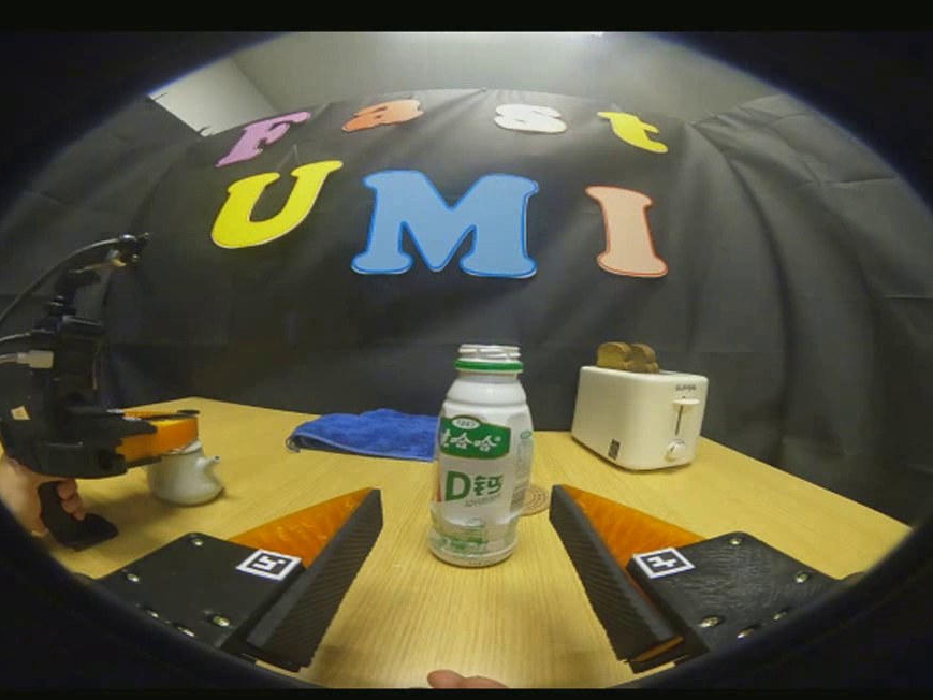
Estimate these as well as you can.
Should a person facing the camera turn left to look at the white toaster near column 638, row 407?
yes
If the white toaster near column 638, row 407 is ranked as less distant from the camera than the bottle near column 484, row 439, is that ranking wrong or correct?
wrong
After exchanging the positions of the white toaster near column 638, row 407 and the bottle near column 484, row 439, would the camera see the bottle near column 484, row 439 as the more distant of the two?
yes
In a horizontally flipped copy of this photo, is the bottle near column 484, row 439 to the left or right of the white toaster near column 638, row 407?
right
